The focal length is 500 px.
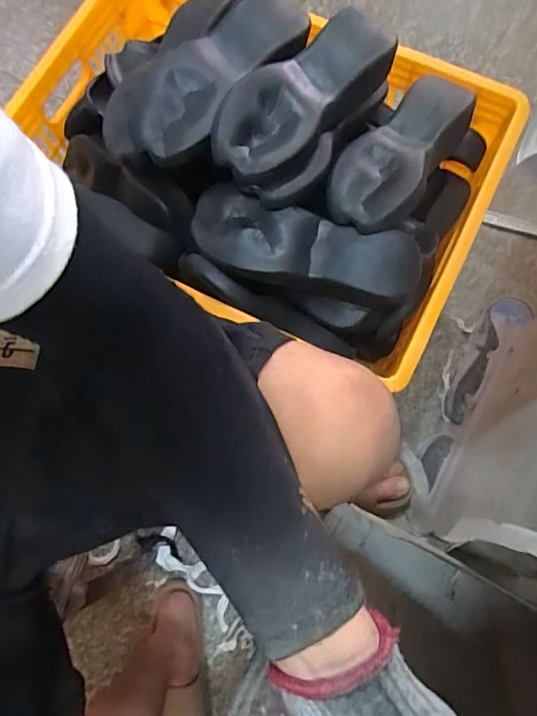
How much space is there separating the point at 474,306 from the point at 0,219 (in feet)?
3.241

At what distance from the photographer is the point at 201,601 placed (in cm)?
89.8

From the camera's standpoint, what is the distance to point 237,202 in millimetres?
600

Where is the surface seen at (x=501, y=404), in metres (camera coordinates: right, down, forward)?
(0.405, 0.081, 0.855)

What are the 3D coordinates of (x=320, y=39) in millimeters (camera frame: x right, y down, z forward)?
(64, -392, 602)

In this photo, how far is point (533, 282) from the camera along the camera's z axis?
1.036 metres

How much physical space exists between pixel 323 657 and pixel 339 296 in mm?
435

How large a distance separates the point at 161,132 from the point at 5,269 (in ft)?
1.382

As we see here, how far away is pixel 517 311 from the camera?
3.282 feet

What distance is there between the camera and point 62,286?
0.957 ft

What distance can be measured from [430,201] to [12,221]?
65.6cm

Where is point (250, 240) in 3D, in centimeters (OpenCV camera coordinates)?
(-2.1, -14.3, 59.8)

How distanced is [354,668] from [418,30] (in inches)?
55.44

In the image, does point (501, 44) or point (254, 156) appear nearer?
point (254, 156)

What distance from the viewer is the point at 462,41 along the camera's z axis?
1190 millimetres

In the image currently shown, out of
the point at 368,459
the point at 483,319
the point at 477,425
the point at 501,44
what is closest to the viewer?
the point at 368,459

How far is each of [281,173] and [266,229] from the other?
68mm

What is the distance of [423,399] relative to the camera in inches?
39.09

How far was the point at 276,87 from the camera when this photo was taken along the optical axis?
0.564 metres

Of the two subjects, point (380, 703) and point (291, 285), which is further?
point (291, 285)

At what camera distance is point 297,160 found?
0.565 meters

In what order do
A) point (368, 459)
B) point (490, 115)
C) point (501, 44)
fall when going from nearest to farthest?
point (368, 459) < point (490, 115) < point (501, 44)

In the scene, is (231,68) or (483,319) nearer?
(231,68)
